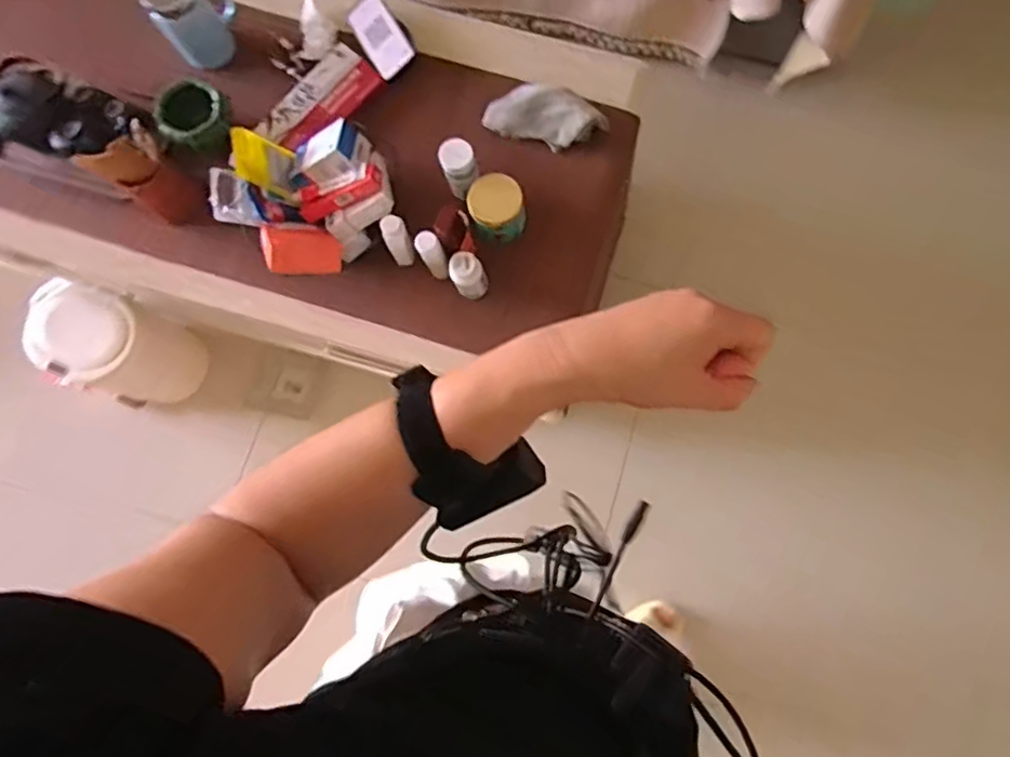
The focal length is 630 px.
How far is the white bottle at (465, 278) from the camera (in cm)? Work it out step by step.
Endpoints: (467, 251), (467, 299)
Real span ≈ 7.3 cm
Apparent span = 299 − 251 = 48 px
Distance = focal length × real span ÷ apparent span = 630 × 7.3 ÷ 48 = 95.8 cm
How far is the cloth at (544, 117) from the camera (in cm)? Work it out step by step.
Endpoints: (493, 100), (605, 131)
Real span ≈ 19.2 cm
Apparent span = √((605 − 493)² + (131 − 100)²) = 116 px
Distance = focal length × real span ÷ apparent span = 630 × 19.2 ÷ 116 = 104.3 cm
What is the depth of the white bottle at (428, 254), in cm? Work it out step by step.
Endpoints: (420, 231), (445, 279)
Real span ≈ 8.2 cm
Apparent span = √((445 − 420)² + (279 − 231)²) = 54 px
Distance = focal length × real span ÷ apparent span = 630 × 8.2 ÷ 54 = 95.7 cm
